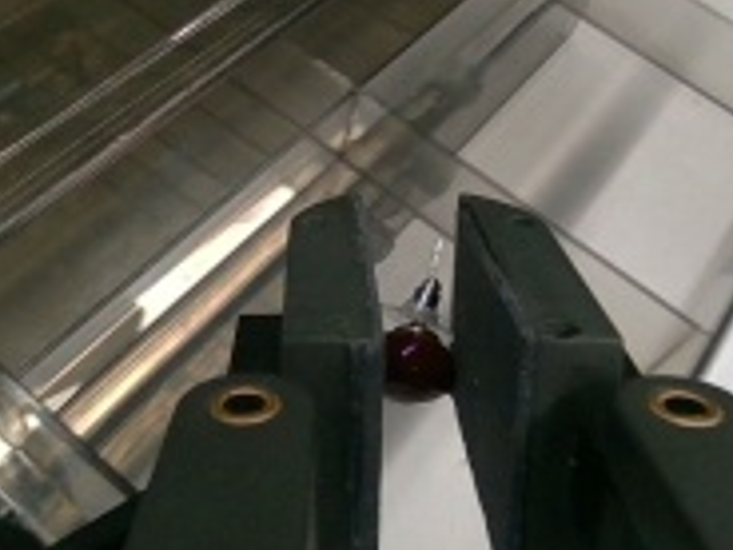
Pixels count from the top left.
Of pixel 37,153 and pixel 392,73, the one in front from the camera's view is pixel 37,153.
Pixel 225,33 sits 122 millimetres from the camera.
The distance between the lens and pixel 591,440 is 77 millimetres.
The camera sees pixel 611,380 at a depth of 78 millimetres.
Along the camera's viewing axis, pixel 41,344 is 196 millimetres out.
